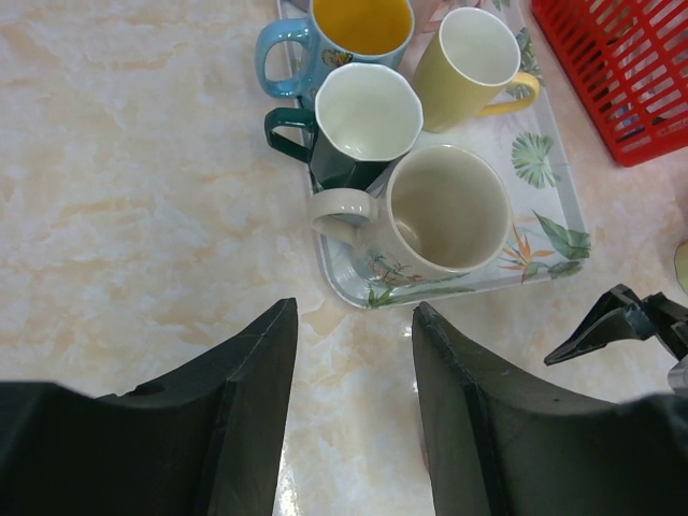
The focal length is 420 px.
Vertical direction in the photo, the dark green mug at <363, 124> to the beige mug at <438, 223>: down.
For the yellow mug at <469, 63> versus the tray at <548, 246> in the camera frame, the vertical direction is up.
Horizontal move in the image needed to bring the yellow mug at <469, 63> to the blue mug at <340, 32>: left.
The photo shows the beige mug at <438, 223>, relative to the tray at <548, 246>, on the left.
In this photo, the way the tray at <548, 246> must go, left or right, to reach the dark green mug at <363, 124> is left.
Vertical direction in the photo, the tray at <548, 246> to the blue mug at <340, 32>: up.
